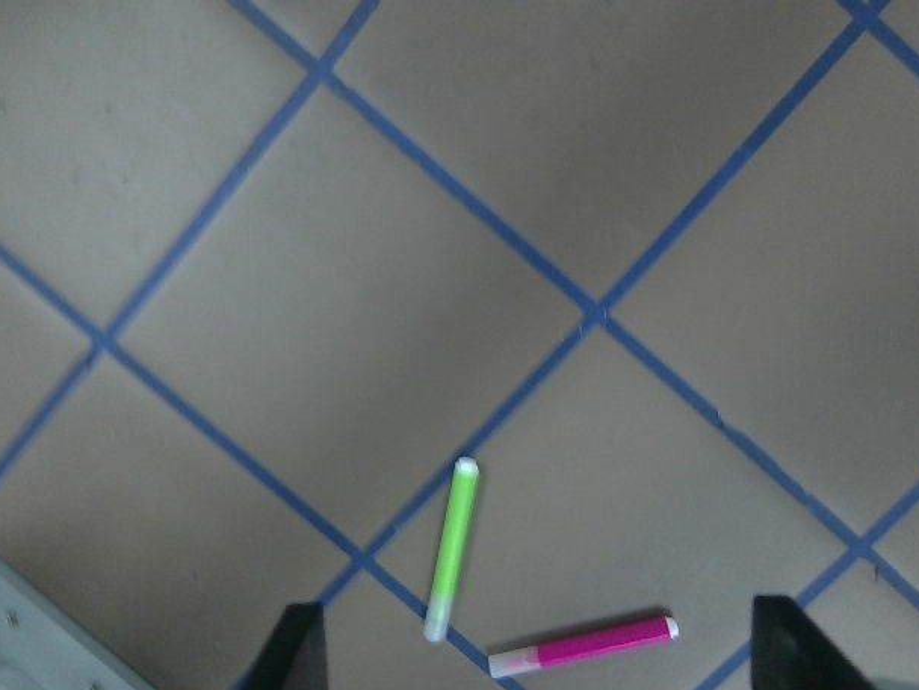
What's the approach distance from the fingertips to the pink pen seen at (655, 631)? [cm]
30.2 cm
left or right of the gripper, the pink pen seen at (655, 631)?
right
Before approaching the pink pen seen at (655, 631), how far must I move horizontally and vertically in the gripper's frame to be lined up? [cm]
right: 10.5 cm; down: 15.9 cm
